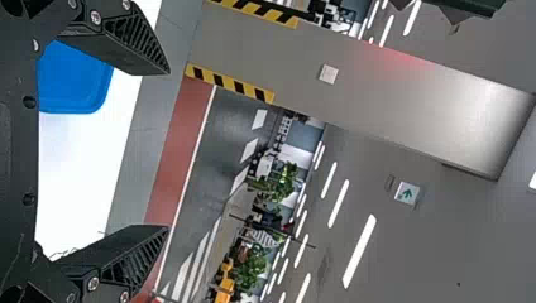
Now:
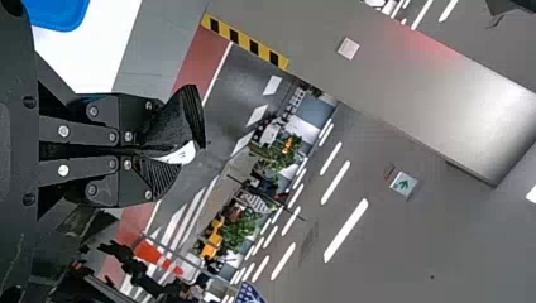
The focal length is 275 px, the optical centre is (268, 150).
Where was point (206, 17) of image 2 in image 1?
[189, 66]
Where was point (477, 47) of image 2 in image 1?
[444, 53]
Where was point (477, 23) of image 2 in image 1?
[438, 32]
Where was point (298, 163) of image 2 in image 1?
[298, 190]
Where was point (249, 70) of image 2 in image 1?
[235, 107]
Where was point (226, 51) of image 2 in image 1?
[212, 94]
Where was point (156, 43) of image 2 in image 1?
[145, 99]
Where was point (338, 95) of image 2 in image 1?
[325, 119]
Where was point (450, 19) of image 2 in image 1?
[413, 32]
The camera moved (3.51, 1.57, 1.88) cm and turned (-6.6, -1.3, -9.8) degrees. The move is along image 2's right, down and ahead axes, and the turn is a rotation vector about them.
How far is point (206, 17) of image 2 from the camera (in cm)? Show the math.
Match in image 1: (189, 66)
Lens distortion: small
Without the rotation = (189, 66) rotated by (6.6, 1.3, 9.8) degrees = (211, 18)
Parallax in x = 211 - 206 = 5 px, too small to triangulate
Depth by eye: about 219.1 cm
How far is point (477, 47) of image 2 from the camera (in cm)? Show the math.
Match in image 1: (444, 53)
Lens distortion: small
Without the rotation = (444, 53) rotated by (6.6, 1.3, 9.8) degrees = (478, 49)
Parallax in y = 49 - 47 = 2 px, too small to triangulate
Depth by eye: about 357.6 cm
